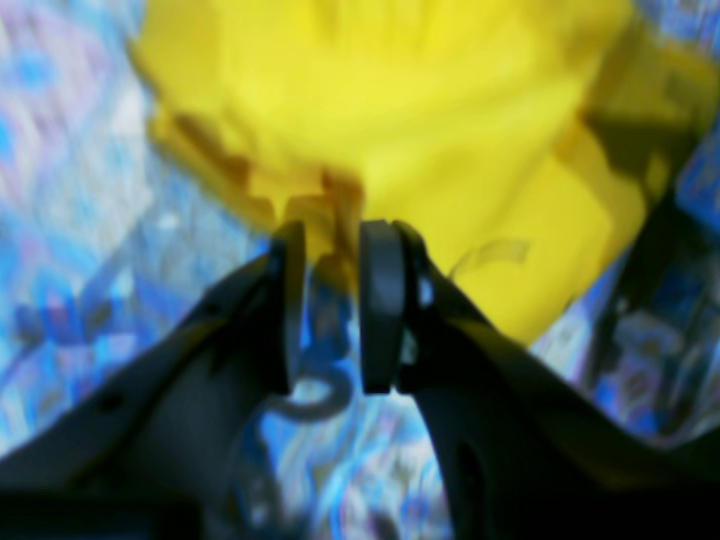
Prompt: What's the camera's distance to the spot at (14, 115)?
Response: 16.0 centimetres

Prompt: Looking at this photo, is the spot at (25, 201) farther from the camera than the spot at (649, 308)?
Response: no

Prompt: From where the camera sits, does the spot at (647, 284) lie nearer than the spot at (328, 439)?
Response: no

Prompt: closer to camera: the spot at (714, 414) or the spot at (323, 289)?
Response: the spot at (323, 289)

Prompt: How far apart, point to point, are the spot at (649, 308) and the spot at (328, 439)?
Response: 20.0 centimetres

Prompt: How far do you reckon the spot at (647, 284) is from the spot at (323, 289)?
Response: 19.3 centimetres

